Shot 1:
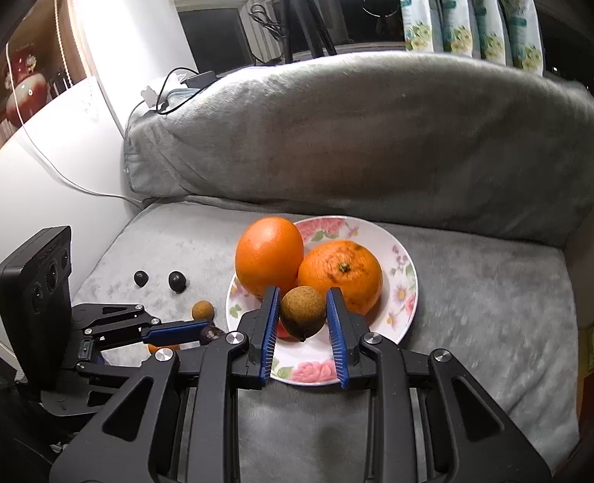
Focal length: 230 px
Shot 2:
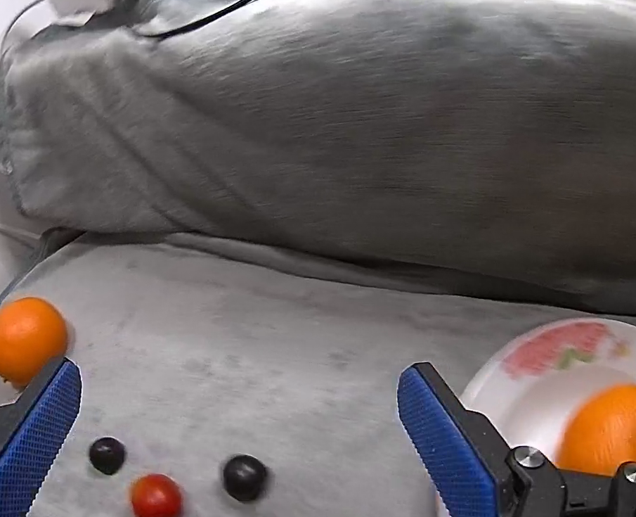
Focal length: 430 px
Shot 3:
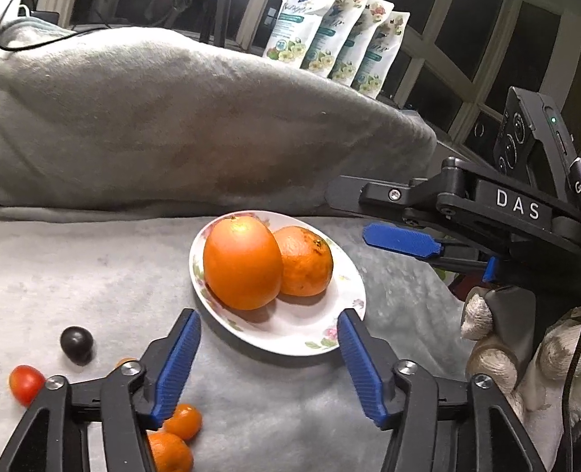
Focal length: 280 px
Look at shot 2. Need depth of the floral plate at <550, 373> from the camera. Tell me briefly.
It's 22.3 cm away.
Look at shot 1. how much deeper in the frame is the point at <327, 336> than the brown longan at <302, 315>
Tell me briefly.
My estimate is 8.0 cm.
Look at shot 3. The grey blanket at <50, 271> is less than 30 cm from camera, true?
yes
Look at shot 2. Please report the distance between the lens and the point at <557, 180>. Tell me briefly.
Somewhere near 20.2 cm.
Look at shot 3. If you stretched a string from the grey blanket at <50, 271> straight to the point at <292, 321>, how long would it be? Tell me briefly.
~24.3 cm
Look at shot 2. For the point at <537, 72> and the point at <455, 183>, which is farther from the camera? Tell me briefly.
The point at <455, 183>, I'd say.
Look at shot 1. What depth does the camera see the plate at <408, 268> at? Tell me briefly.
Depth: 19.5 cm.
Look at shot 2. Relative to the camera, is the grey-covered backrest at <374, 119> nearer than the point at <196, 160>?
yes
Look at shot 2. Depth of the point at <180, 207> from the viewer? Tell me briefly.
34.5 cm from the camera.
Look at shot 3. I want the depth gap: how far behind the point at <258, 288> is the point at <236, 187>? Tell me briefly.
I'd say 10.9 cm.
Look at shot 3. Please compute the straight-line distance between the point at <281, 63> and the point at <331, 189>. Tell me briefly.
21.9 cm or so.
